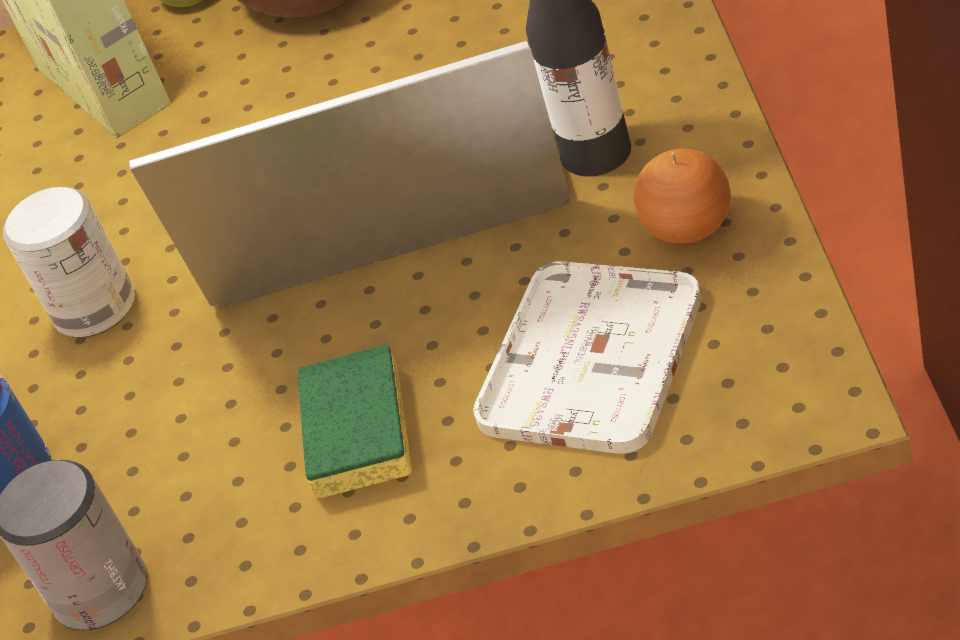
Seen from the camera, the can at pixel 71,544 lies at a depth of 1.3 metres.
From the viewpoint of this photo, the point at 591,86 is 1.5 metres away.
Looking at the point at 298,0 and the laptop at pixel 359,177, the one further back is the point at 298,0.
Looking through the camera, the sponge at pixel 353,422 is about 1.4 metres away.
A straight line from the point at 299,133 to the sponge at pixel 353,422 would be 0.2 metres long.
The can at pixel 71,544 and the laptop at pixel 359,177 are 0.4 metres apart.
